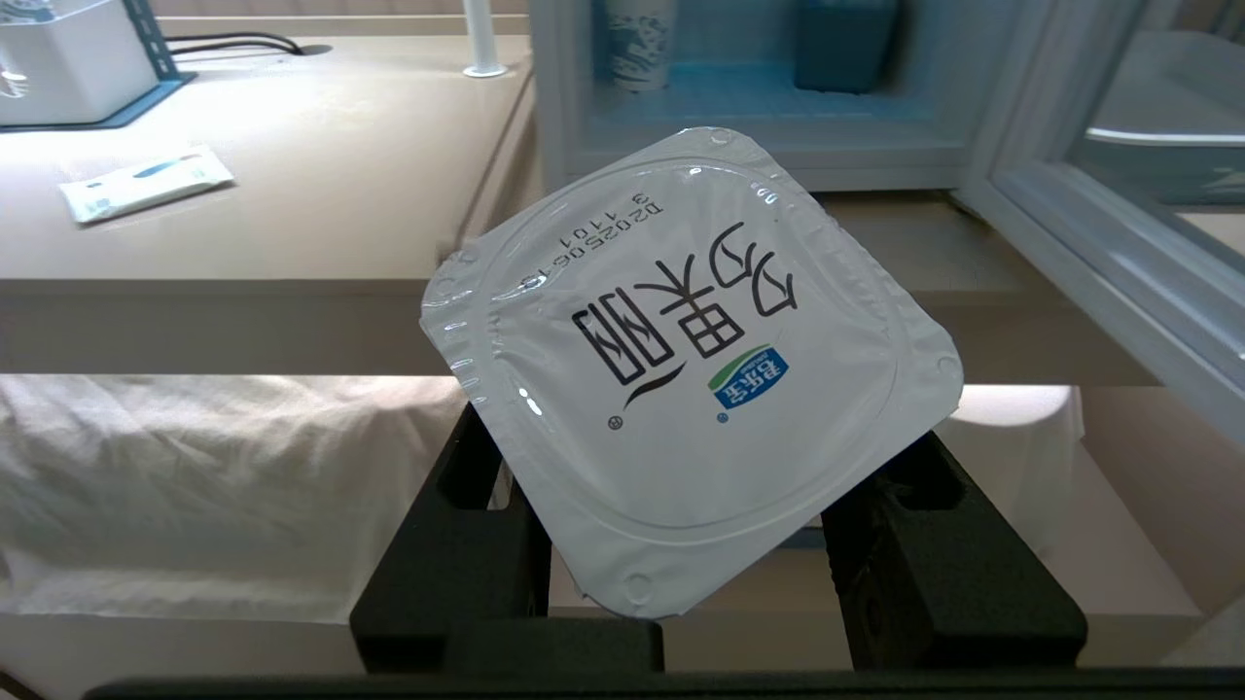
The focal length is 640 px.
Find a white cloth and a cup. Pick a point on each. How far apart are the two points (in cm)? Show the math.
White cloth: pixel (209, 492), depth ≈ 78.5 cm
Cup: pixel (633, 54), depth ≈ 57.9 cm
Difference across the image ≈ 68.8 cm
Depth difference = 78.5 − 57.9 = 20.6 cm
Distance = √(difference across the image² + depth difference²) = √(68.8² + 20.6²) = 71.8 cm
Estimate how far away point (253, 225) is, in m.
0.522
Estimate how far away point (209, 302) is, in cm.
47.5
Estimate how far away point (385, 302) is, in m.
0.477
